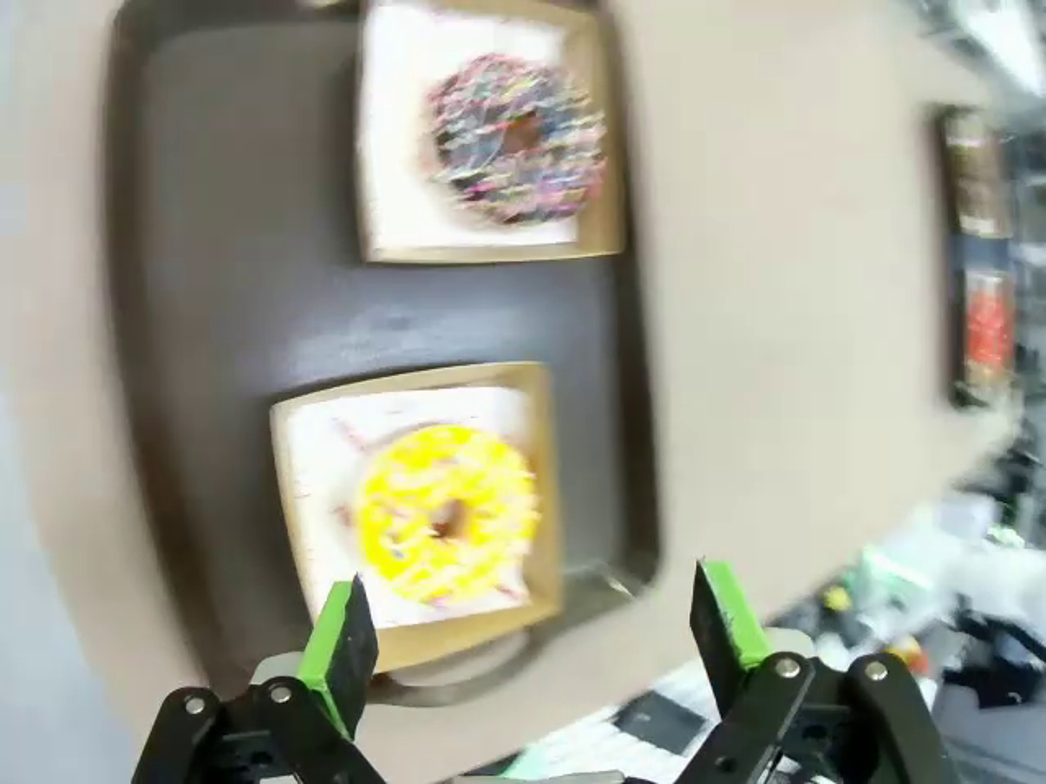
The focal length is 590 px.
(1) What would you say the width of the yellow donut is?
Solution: 94 mm
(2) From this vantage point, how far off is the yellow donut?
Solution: 286 mm
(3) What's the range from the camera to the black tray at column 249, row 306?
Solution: 266 mm
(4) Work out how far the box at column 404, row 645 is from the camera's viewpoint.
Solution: 300 mm
